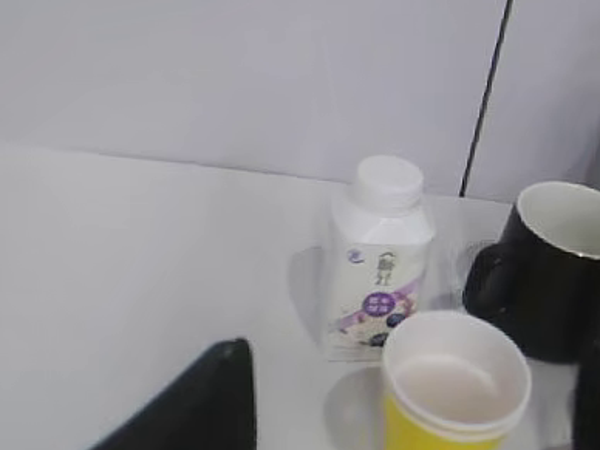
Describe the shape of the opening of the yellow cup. The opening of the yellow cup is round.
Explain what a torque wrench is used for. A torque wrench is used to tighten a bolt or nut to a specific torque.
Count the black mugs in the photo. One black mug
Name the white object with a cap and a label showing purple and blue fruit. A drink bottle
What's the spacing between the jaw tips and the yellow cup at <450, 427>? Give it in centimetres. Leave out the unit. 22.8
